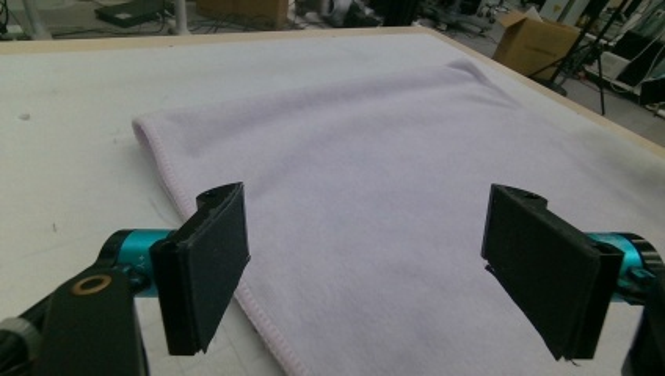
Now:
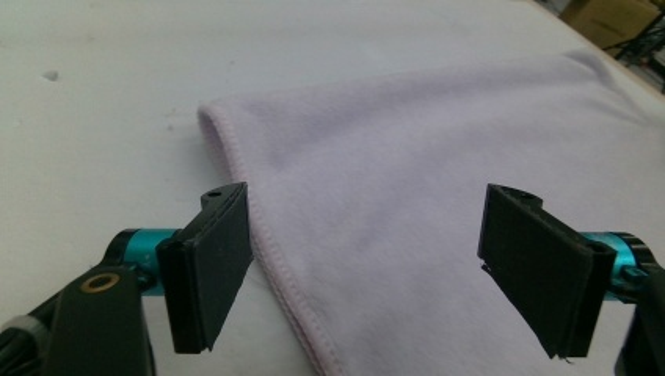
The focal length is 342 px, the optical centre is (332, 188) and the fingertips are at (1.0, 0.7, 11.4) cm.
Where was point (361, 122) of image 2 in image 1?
[263, 125]
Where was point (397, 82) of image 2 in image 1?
[293, 95]
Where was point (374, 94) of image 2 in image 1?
[272, 104]
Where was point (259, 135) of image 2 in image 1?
[179, 135]
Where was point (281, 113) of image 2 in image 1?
[195, 120]
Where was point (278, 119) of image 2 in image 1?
[193, 124]
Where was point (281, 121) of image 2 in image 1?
[196, 125]
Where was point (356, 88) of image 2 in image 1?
[257, 100]
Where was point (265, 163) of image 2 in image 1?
[184, 153]
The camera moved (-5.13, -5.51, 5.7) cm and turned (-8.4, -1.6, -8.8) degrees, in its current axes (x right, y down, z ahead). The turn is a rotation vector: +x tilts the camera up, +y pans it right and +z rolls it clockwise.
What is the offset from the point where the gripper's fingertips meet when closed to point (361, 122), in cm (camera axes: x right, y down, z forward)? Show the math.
Same point in image 1: (263, 125)
Lens distortion: small
With the camera's turn undone = (263, 125) rotated by (8.4, 1.6, 8.8) degrees = (285, 62)
Shift in x = 285 - 361 = -76 px
Pixels from centre = 285 - 332 = -47 px
Depth = (focal length · move right - pixels from centre · move ahead) / shift = (342 · (-5.13) - (-47) · 5.7) / (-76) = (-1754.46 - (-267.9)) / (-76) = -1486.56 / (-76) = 19.6 cm
Right of the camera = (x - centre x) · depth / focal length = (361 - 332) · 19.6 / 342 = 1.7 cm
Down from the camera = (y - centre y) · depth / focal length = (122 - 188) · 19.6 / 342 = -3.8 cm
Offset = (right, down, depth) - fingertips = (1.7, -3.8, 19.6) - (1.0, 0.7, 11.4) = (0.7, -4.5, 8.2) cm
Is that point where the fingertips would close? no
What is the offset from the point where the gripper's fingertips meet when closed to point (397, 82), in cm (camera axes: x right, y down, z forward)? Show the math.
Same point in image 1: (293, 95)
Lens distortion: small
With the camera's turn undone = (293, 95) rotated by (8.4, 1.6, 8.8) degrees = (320, 34)
Shift in x = 320 - 397 = -77 px
Pixels from centre = 320 - 332 = -12 px
Depth = (focal length · move right - pixels from centre · move ahead) / shift = (342 · (-5.13) - (-12) · 5.7) / (-77) = (-1754.46 - (-68.4)) / (-77) = -1686.06 / (-77) = 21.9 cm
Right of the camera = (x - centre x) · depth / focal length = (397 - 332) · 21.9 / 342 = 4.2 cm
Down from the camera = (y - centre y) · depth / focal length = (82 - 188) · 21.9 / 342 = -6.8 cm
Offset = (right, down, depth) - fingertips = (4.2, -6.8, 21.9) - (1.0, 0.7, 11.4) = (3.2, -7.5, 10.5) cm
Is that point where the fingertips would close? no
